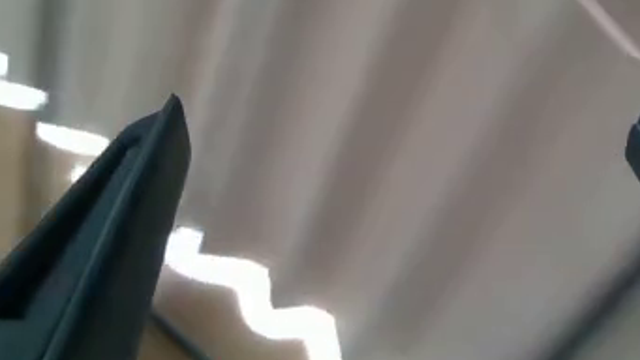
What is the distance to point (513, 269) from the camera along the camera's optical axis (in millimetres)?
840

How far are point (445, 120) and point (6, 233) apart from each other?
76.9cm

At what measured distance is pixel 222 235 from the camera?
1.120 m

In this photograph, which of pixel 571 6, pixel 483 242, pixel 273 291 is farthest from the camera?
pixel 273 291

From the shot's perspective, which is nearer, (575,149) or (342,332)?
(575,149)

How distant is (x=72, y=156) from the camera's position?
1.226 metres

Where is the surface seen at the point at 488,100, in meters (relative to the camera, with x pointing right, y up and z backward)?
(0.214, 0.100, -0.749)

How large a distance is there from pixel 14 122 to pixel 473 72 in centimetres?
93.2

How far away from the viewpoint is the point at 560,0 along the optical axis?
65.0 centimetres

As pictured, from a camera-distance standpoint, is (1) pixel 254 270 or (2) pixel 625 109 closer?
(2) pixel 625 109

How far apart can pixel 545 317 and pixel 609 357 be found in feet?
0.337

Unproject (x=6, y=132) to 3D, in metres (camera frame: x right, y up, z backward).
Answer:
(-0.601, 0.094, -1.225)

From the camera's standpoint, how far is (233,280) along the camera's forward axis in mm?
1133

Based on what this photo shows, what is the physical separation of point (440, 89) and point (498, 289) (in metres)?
0.310

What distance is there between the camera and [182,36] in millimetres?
941

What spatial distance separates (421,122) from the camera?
31.82 inches

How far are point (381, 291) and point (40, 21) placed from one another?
0.749 metres

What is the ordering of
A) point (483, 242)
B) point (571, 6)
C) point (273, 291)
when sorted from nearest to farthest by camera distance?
point (571, 6) → point (483, 242) → point (273, 291)

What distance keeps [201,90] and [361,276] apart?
393mm

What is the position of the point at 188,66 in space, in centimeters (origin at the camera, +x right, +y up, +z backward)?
(-20.2, 17.8, -96.8)

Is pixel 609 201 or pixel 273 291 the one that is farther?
pixel 273 291

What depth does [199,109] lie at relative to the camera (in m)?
1.006

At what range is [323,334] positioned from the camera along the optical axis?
109.6 cm
